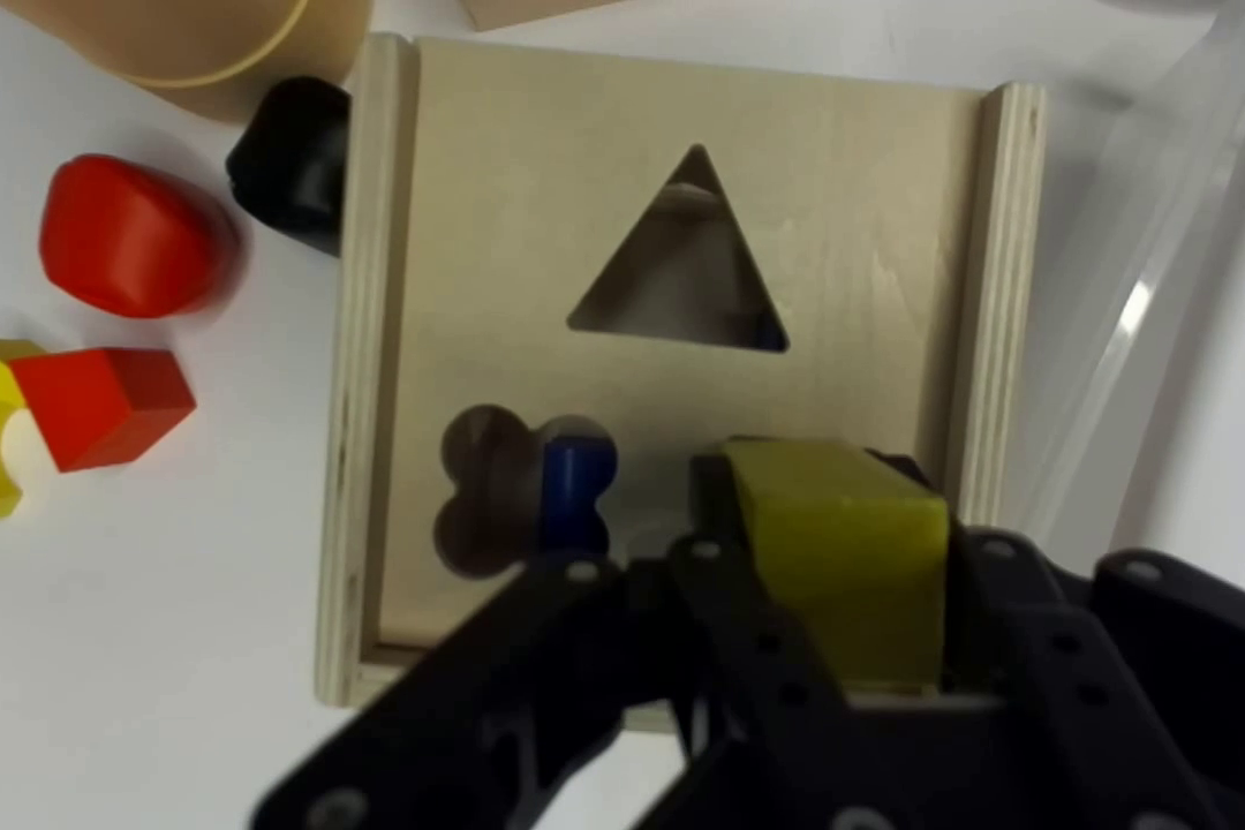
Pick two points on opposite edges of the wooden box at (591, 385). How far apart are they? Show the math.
Physical size ≈ 14.2 cm
Edges: (336, 368), (1008, 415)
Size in pixels = √((1008 − 336)² + (415 − 368)²) = 674 px
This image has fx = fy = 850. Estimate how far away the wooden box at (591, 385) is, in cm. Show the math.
Depth = focal length × physical size ÷ size in pixels = 850 × 14.2 ÷ 674 = 17.9 cm
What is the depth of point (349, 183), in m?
0.168
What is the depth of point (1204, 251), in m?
0.202
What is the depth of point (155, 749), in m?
0.324
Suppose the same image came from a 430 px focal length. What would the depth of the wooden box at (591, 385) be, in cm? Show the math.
Depth = focal length × physical size ÷ size in pixels = 430 × 14.2 ÷ 674 = 9.1 cm
